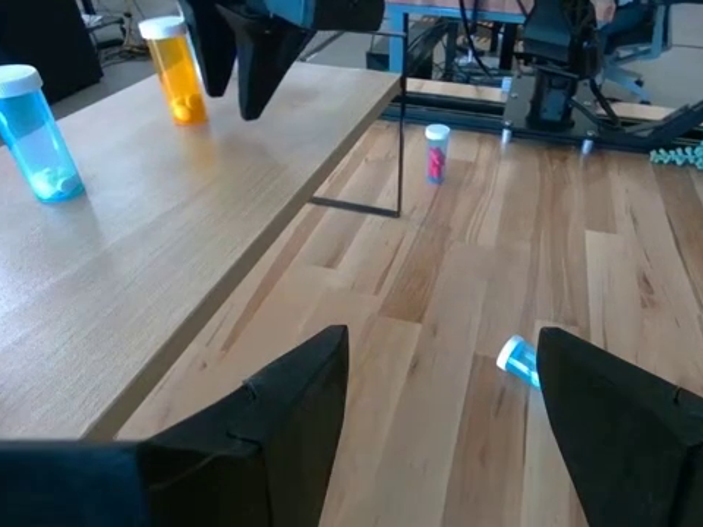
**Question:** Does the light blue bottle at (3,85) lie on the left-hand or right-hand side of the gripper?
**Answer:** Left

**Question:** How far is it from the fingertips to the yellow bottle at (163,30)?
**Answer:** 29.0 centimetres

**Question:** What's the range from the camera to the light blue bottle at (3,85)?
**Answer:** 20.7 centimetres

